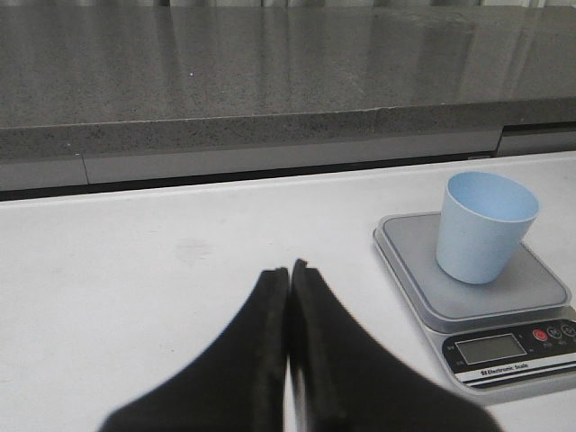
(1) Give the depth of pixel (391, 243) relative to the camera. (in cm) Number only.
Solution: 44.8
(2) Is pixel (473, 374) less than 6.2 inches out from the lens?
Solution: No.
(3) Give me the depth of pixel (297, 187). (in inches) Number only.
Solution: 23.4
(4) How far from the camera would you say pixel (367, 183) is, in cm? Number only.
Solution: 60.8
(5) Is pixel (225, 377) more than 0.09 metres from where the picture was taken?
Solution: No.
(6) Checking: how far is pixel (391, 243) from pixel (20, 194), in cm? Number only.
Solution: 45.3
